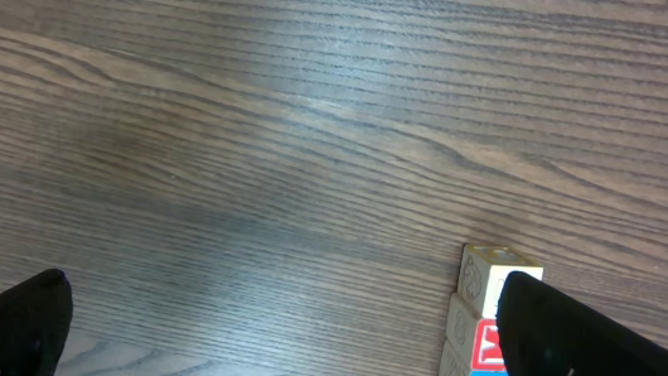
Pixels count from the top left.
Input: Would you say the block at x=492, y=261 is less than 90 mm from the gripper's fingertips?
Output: No.
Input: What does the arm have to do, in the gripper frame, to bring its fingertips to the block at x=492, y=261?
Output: 115 mm right, 77 mm down and 99 mm forward.
